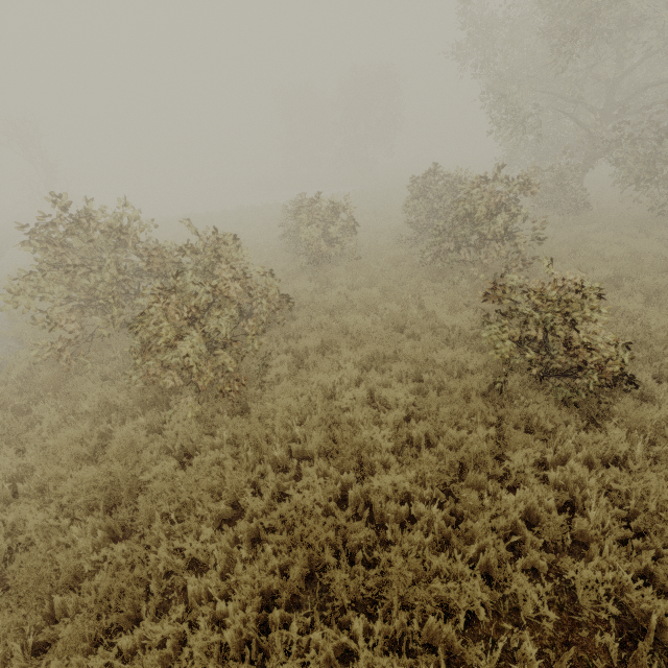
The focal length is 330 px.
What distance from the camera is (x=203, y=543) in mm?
4113

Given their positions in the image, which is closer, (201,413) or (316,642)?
(316,642)

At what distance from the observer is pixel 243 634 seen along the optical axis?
120 inches

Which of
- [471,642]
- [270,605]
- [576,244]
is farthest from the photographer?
[576,244]

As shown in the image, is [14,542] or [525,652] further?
[14,542]

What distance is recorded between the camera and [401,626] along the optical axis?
10.3ft

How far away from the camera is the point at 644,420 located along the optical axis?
443 centimetres

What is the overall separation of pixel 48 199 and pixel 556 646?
31.9ft

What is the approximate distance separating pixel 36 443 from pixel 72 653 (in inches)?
142

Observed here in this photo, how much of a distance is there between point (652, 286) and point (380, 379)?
703 centimetres

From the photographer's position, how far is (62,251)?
261 inches

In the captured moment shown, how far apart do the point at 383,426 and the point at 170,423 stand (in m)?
3.26

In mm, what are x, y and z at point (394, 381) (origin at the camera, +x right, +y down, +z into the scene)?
(1089, 861, 6059)

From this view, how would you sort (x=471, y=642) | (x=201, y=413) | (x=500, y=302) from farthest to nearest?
(x=201, y=413)
(x=500, y=302)
(x=471, y=642)

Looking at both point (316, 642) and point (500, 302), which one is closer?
point (316, 642)

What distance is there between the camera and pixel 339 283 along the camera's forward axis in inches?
398

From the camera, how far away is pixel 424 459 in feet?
13.7

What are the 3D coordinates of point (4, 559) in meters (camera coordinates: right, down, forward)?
(-3.88, 2.66, 3.94)

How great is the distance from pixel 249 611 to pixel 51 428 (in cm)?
483

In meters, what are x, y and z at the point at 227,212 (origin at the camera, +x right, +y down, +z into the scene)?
(-8.21, -9.33, 25.62)
